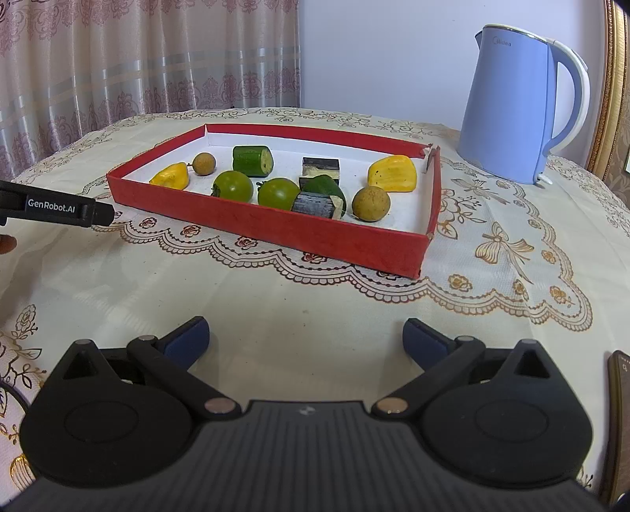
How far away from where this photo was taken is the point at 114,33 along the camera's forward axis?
615 mm

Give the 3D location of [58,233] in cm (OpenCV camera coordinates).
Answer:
(-26.5, -1.7, 23.1)

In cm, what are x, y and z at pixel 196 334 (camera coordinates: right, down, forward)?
(-4.6, 3.6, 11.4)

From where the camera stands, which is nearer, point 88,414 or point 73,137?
point 88,414

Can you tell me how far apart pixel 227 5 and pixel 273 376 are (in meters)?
1.26

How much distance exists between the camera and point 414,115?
103.5 cm

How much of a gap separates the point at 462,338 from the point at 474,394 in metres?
0.04

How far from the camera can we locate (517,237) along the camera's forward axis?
225 millimetres

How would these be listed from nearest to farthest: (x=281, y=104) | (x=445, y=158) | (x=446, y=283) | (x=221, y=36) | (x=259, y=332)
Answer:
(x=259, y=332) < (x=446, y=283) < (x=445, y=158) < (x=221, y=36) < (x=281, y=104)

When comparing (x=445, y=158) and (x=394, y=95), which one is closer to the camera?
(x=445, y=158)

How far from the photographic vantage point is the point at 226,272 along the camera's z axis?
0.633 ft

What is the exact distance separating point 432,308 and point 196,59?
1118 millimetres

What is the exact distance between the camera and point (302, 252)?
21.0cm

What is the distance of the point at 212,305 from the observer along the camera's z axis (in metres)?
0.17

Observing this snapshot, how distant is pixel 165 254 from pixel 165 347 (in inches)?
5.35

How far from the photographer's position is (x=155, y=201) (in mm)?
237

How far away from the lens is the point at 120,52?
0.67 m

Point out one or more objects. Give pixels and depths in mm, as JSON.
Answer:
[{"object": "red box", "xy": [315, 236], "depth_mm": 192}, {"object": "fruits", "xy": [275, 184], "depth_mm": 224}, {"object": "blue kettle", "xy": [512, 114], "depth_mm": 302}, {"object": "bench", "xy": [295, 307], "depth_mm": 170}]
